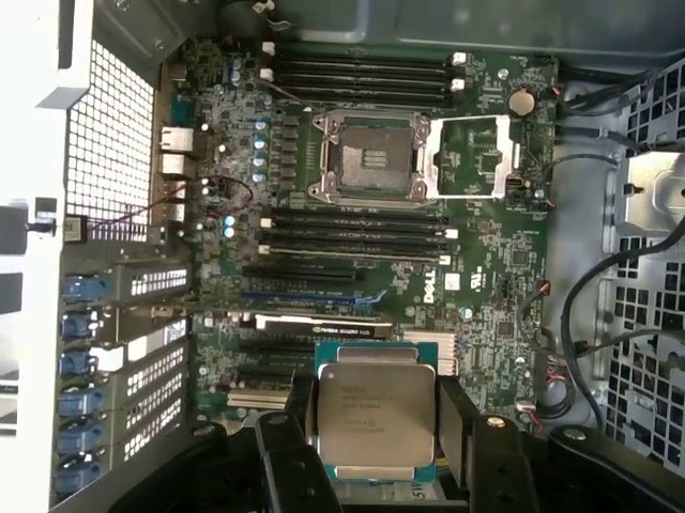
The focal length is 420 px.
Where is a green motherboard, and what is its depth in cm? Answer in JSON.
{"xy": [379, 207], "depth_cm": 34.0}
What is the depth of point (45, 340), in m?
0.193
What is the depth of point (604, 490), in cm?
9.4
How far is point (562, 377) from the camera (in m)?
0.338
